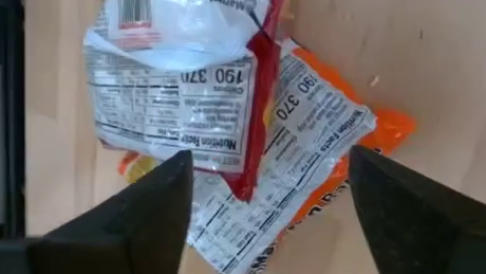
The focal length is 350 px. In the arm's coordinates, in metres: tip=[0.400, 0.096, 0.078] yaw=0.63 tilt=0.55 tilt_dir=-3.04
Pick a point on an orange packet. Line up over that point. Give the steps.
Orange packet: at (314, 163)
Spot straight below the gripper: (318, 142)
Gap right in the picture ≈ -0.002 m
Gap up in the picture ≈ -0.010 m
Picture right, in the arm's axes = (cos(yaw), sin(yaw)) = (cos(0.63), sin(0.63)) = (0.808, 0.589)
Picture up, in the arm's axes = (-sin(yaw), cos(yaw)) = (-0.589, 0.808)
Move = gap right × picture right + gap up × picture up = -0.002 × (0.808, 0.589) + (-0.010) × (-0.589, 0.808) = (0.004, -0.009) m
New position = tip + move = (0.400, 0.096) + (0.004, -0.009) = (0.404, 0.087) m
Length of the move = √(0.004² + (-0.009)²) = 0.010 m
Lined up to begin with (within 0.02 m)? 0.010 < 0.02, so yes
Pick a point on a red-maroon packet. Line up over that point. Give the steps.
Red-maroon packet: at (183, 58)
Spot straight below the gripper: (318, 142)
Gap right in the picture ≈ -0.043 m
Gap up in the picture ≈ 0.038 m
Picture right, in the arm's axes = (cos(yaw), sin(yaw)) = (cos(0.63), sin(0.63)) = (0.808, 0.589)
Picture up, in the arm's axes = (-sin(yaw), cos(yaw)) = (-0.589, 0.808)
Move = gap right × picture right + gap up × picture up = -0.043 × (0.808, 0.589) + 0.038 × (-0.589, 0.808) = (-0.057, 0.005) m
New position = tip + move = (0.400, 0.096) + (-0.057, 0.005) = (0.343, 0.101) m
Length of the move = √((-0.057)² + 0.005²) = 0.057 m
Lined up to begin with (within 0.02 m)? 0.057 ≥ 0.02, so no
